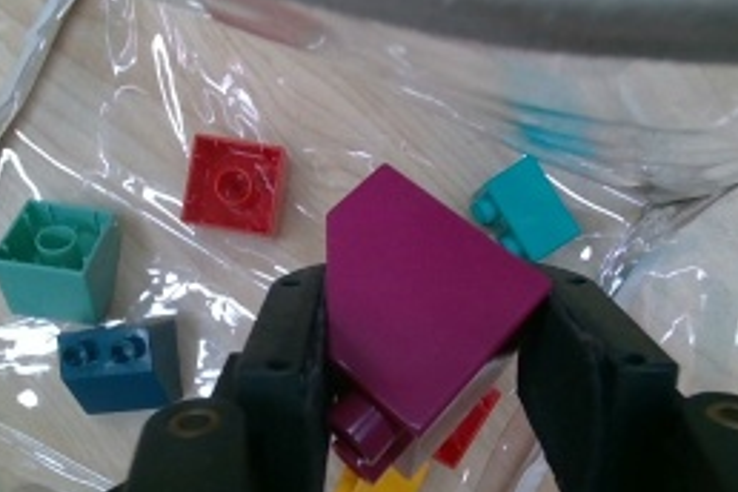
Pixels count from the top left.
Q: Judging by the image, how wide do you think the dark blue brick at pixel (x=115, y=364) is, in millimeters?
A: About 39 mm.
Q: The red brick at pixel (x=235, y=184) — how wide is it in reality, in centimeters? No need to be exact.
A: About 3 cm.
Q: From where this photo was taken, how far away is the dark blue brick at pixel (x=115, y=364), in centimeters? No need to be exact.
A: About 21 cm.
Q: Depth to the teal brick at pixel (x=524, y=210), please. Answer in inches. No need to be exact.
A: About 8 in.
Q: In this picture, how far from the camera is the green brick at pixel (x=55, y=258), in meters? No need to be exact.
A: About 0.21 m.
